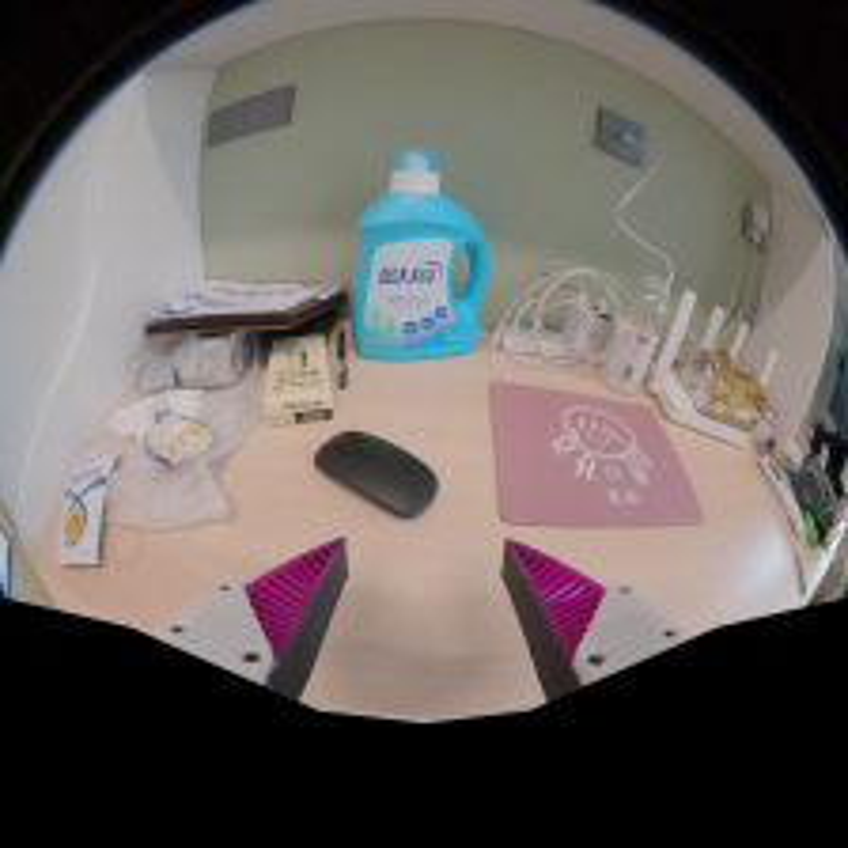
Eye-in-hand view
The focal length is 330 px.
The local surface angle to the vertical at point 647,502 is 90°.
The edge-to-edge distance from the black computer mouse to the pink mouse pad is 6 centimetres.
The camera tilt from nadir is 49°.
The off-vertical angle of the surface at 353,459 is 84°.
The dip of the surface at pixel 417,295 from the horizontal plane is 88°.
